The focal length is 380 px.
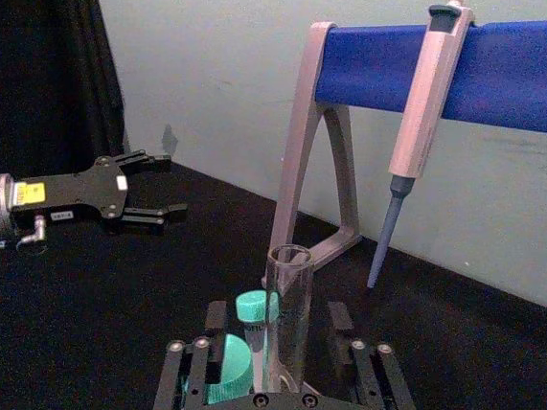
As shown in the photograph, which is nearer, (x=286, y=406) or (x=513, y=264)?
(x=286, y=406)

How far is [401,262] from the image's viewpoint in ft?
1.537

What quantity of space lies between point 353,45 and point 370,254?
26.1cm

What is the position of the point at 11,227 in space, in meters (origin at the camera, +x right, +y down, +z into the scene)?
(-0.227, 0.020, 0.317)

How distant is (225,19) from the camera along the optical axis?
1.902ft

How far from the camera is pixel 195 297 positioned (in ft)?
1.366

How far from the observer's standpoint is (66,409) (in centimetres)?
29.3

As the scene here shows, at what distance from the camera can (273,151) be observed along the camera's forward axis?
61.1 centimetres

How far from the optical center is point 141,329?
37.2 centimetres

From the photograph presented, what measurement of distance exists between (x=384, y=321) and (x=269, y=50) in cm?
39.4

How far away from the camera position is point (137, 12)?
2.411ft

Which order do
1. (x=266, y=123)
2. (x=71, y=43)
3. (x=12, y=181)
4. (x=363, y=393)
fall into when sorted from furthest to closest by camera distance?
1. (x=71, y=43)
2. (x=266, y=123)
3. (x=12, y=181)
4. (x=363, y=393)

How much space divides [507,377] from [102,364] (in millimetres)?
344

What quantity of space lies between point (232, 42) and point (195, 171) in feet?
0.918

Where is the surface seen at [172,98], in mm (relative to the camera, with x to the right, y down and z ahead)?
(-204, -217, 753)

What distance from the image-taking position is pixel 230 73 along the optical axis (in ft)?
2.014

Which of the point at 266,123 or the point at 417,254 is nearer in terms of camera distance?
the point at 417,254

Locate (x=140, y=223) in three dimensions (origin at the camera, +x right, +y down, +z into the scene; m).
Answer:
(-0.121, 0.017, 0.338)

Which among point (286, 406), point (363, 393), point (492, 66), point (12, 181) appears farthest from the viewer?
point (12, 181)

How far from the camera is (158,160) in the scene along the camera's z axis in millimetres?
399

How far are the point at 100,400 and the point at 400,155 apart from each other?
0.304 m

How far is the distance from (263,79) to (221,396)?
48.5cm

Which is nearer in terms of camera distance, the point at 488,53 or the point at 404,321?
the point at 488,53
